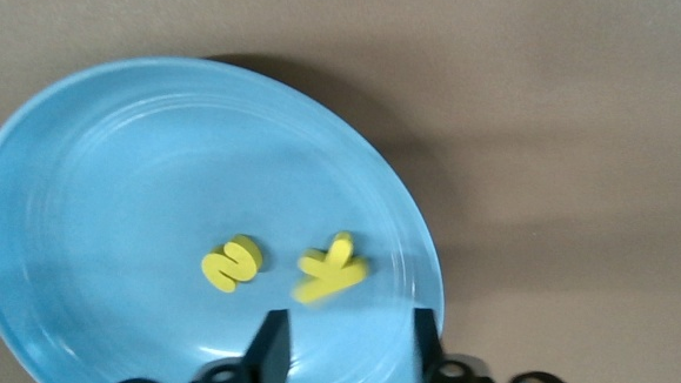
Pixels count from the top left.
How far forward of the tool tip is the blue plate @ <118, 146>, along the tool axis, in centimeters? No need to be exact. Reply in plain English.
The forward distance from the fingertips along the gripper's pointing direction to the blue plate @ <118, 146> is 3 centimeters.

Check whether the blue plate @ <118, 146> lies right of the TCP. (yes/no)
no

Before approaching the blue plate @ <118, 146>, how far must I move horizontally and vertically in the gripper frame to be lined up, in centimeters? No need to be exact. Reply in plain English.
Aligning the claw with the blue plate @ <118, 146> in gripper coordinates takes 10 centimeters to the left and 7 centimeters up.

